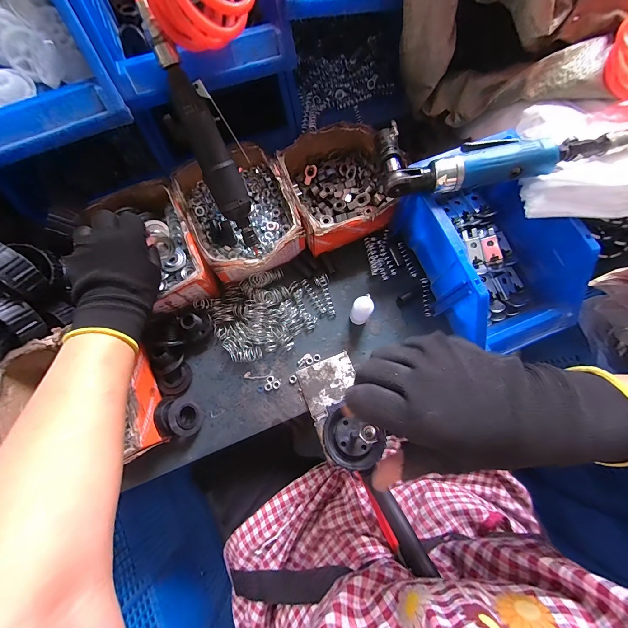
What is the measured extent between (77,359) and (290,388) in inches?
8.99

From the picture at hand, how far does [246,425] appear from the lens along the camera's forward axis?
37.8cm

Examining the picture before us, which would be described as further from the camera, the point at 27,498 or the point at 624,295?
the point at 624,295

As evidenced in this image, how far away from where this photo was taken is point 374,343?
40.6 centimetres

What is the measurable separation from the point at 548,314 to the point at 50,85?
0.656 m

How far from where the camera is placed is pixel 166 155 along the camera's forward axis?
41.1cm

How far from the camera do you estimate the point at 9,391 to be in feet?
1.086

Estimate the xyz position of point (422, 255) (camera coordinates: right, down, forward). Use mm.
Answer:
(156, -84, 419)

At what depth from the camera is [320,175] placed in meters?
0.442

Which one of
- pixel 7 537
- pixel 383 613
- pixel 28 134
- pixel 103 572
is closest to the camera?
pixel 7 537

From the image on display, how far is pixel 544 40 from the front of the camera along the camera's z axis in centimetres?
34.9

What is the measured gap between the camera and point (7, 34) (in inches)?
12.99

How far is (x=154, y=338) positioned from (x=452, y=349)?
34.8 cm

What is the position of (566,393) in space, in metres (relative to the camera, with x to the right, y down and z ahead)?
(0.148, 0.047, 0.171)

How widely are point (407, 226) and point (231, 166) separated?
244 millimetres

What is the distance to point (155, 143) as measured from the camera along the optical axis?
0.397m

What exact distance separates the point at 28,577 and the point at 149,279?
9.40 inches

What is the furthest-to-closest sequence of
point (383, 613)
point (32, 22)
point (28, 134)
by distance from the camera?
point (32, 22) → point (28, 134) → point (383, 613)

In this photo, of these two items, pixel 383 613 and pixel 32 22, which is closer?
pixel 383 613

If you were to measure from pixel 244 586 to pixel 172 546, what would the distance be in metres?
0.350

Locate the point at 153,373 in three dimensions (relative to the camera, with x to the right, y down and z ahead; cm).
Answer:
(-21.1, 7.8, 38.3)

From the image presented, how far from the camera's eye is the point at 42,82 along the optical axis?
33.9cm

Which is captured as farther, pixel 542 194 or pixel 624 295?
pixel 624 295
